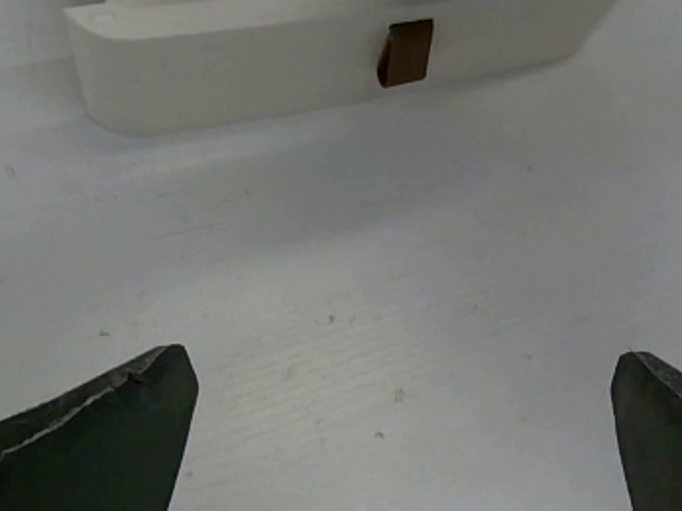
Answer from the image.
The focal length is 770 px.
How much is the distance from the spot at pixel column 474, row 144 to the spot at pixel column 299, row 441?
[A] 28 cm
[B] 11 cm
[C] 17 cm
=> C
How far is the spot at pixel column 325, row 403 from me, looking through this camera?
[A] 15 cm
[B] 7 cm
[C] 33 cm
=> C
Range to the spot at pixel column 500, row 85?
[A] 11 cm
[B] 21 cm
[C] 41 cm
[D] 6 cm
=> C
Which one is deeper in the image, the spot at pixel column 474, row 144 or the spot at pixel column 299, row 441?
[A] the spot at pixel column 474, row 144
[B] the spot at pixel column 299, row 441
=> A
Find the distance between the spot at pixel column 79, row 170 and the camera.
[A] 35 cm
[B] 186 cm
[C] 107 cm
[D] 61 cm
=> A
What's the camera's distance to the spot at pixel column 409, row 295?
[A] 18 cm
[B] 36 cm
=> B
